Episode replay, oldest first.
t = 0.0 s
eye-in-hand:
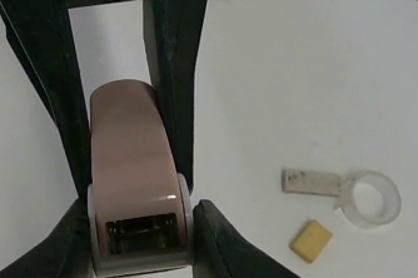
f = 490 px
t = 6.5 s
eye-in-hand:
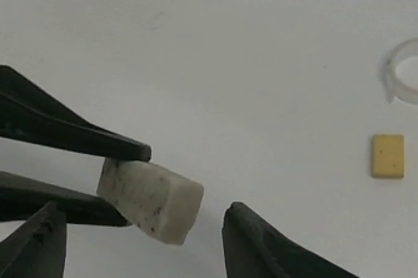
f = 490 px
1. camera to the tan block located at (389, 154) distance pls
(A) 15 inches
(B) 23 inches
A
